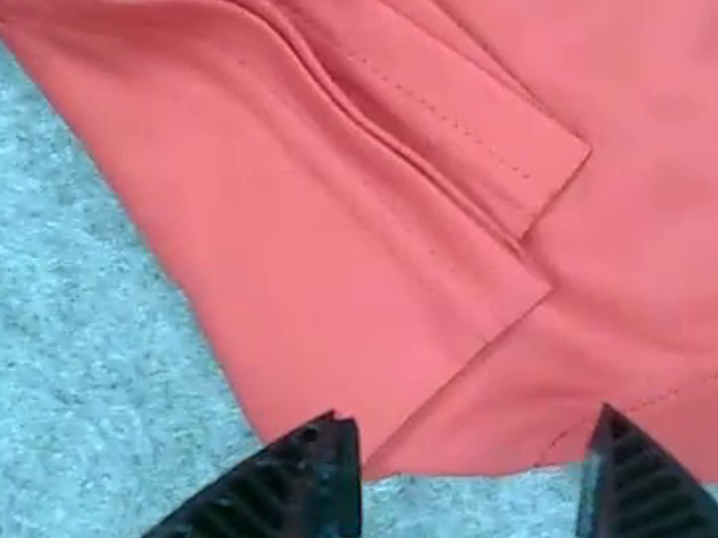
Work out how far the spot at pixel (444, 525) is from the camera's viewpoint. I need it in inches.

9.2 in

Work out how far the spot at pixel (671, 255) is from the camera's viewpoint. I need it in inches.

7.6 in

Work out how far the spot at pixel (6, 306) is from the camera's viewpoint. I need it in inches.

8.4 in

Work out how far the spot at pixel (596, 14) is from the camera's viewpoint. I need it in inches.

7.0 in

